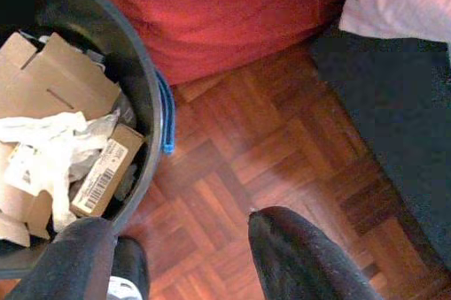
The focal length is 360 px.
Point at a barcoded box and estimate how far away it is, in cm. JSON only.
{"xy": [104, 169], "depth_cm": 44.4}
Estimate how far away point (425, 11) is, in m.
0.309
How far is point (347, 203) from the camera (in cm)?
63.9
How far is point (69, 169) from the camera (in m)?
0.458
